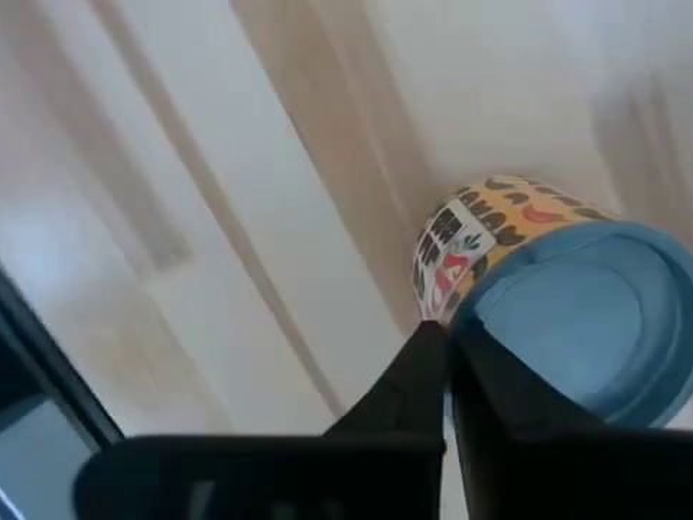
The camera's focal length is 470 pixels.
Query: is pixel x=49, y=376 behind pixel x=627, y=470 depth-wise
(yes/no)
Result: Yes.
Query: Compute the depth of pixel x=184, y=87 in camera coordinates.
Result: It's about 16.6cm away.
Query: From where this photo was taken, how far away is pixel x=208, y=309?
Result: 18.8cm.
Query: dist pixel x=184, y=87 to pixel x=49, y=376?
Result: Around 14.2cm, point to point.
